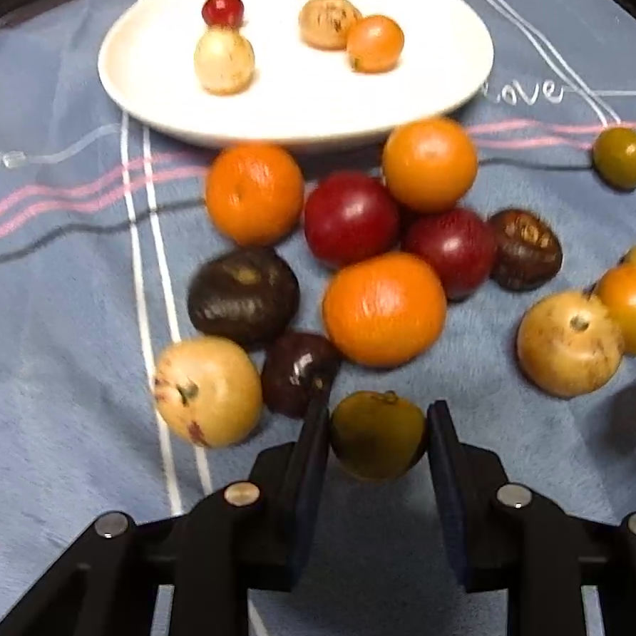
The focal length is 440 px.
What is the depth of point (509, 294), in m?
0.198
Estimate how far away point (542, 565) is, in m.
0.058
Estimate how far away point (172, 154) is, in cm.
20.4
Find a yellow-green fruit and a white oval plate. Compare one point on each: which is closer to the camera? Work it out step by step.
Yellow-green fruit: pixel (377, 432), depth ≈ 11.2 cm
White oval plate: pixel (433, 84), depth ≈ 24.8 cm
Compare the depths: 11.2 < 24.8
Closer to the camera: yellow-green fruit
